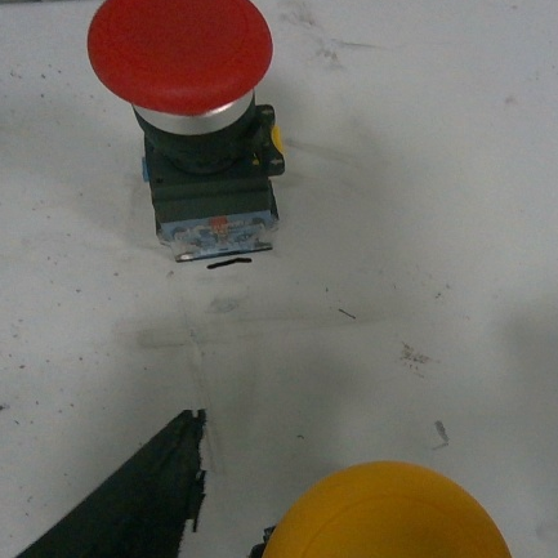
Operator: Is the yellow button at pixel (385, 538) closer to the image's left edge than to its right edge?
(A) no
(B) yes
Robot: A
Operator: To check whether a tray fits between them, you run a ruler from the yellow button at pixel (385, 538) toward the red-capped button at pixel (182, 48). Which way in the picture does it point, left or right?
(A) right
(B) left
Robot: B
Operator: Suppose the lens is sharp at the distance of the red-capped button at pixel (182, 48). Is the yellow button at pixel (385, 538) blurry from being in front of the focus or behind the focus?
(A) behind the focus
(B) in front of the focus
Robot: B
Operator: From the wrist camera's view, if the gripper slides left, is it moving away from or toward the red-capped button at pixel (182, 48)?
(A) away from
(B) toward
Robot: B
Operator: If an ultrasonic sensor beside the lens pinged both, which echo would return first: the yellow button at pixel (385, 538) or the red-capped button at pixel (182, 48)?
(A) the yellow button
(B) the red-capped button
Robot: A
